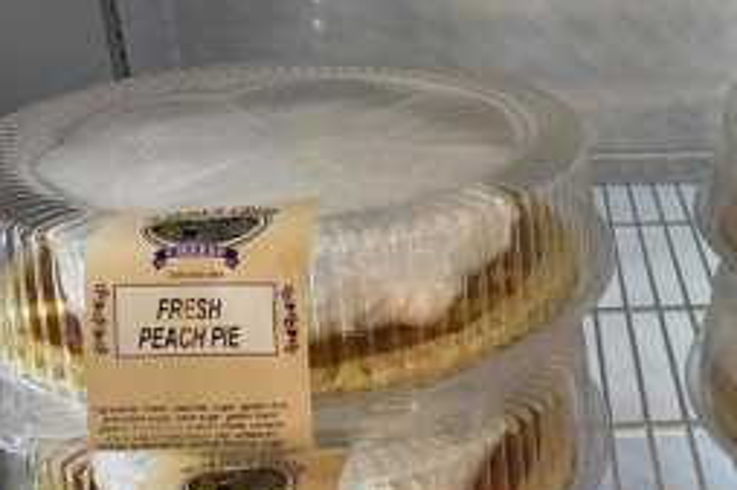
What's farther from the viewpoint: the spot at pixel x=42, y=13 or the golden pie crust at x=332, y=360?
the spot at pixel x=42, y=13
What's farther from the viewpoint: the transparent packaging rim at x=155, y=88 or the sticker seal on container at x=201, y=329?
the transparent packaging rim
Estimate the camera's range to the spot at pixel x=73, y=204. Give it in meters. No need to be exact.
roughly 0.75 meters
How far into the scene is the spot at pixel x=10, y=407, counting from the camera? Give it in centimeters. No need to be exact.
roughly 76 centimeters
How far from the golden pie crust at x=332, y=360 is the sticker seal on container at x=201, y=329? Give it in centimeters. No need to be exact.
roughly 5 centimeters
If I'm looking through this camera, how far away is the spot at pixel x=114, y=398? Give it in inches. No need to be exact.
roughly 28 inches
